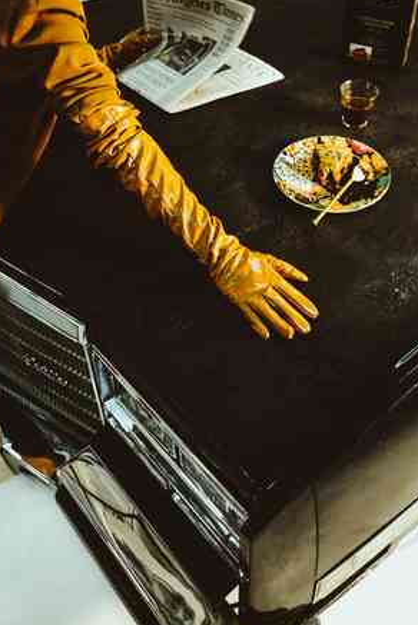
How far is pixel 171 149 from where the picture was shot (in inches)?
51.4

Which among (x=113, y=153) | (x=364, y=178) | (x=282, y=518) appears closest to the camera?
(x=282, y=518)

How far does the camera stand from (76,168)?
1.30m

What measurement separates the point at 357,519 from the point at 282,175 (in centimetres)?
66

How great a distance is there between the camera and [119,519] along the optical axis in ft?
3.51

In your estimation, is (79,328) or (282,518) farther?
(79,328)

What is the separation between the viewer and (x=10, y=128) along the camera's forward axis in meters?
1.12

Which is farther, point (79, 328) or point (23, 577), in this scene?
point (23, 577)

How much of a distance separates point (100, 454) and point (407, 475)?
0.54 metres

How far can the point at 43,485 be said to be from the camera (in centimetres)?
162

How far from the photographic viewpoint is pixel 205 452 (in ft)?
2.73

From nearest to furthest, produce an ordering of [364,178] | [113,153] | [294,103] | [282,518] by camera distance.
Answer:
[282,518]
[113,153]
[364,178]
[294,103]

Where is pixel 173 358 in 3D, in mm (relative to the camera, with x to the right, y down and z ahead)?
(-54, 69, 934)

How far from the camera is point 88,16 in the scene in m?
1.80

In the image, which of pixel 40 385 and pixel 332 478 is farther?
pixel 40 385

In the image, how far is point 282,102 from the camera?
56.6 inches

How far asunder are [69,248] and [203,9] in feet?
2.51

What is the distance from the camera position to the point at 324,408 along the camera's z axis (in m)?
0.85

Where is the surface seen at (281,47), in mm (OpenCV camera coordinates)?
(204, -748, 1640)

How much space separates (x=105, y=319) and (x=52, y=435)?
542 mm

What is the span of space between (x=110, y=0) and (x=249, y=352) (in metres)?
1.47

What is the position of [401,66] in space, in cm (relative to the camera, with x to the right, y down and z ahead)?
(51, -65, 152)

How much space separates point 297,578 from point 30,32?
3.13 feet
